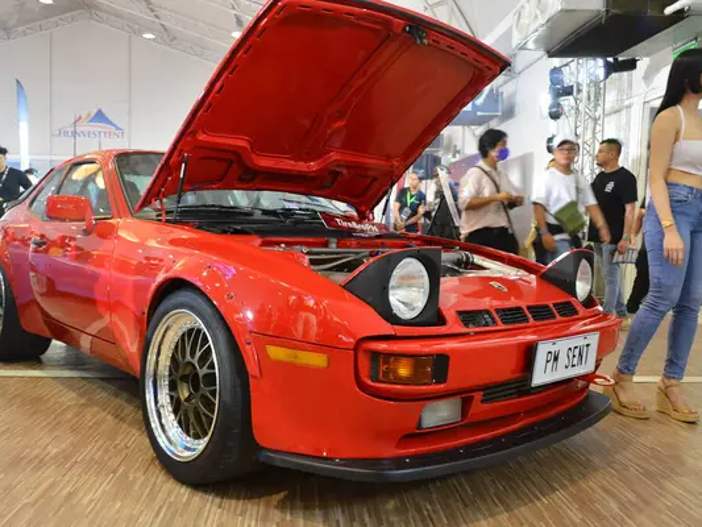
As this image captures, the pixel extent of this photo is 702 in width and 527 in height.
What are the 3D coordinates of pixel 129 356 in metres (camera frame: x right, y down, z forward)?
(-0.81, 0.34, 2.08)

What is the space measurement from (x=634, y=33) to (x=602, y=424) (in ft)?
15.3

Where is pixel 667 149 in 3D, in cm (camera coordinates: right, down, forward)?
(129, -46, 239)

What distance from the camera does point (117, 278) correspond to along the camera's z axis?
208 cm

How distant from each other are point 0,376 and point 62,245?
0.92 meters

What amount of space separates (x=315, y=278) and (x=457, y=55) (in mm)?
1262

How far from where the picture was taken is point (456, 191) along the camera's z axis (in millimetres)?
5093

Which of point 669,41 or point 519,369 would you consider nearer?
point 519,369

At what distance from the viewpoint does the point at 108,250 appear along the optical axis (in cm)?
216

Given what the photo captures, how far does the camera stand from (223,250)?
5.59 ft

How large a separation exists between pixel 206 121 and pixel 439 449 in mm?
1335

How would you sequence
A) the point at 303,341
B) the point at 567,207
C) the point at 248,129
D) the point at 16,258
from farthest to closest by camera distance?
the point at 567,207 → the point at 16,258 → the point at 248,129 → the point at 303,341

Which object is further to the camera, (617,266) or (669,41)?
(669,41)

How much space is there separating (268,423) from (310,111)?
1.31 m

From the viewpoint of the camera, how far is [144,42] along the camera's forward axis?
62.6ft

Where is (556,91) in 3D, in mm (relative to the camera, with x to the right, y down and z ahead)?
(2664, -2231, 7569)

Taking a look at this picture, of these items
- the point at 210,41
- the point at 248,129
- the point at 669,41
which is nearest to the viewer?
the point at 248,129

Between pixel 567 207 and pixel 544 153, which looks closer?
pixel 567 207

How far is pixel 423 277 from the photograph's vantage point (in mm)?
1516

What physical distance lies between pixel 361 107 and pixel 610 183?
9.76 feet

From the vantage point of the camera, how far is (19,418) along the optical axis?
228cm

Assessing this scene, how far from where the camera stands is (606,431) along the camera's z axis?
2.36m

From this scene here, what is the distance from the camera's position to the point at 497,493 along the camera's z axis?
176 centimetres
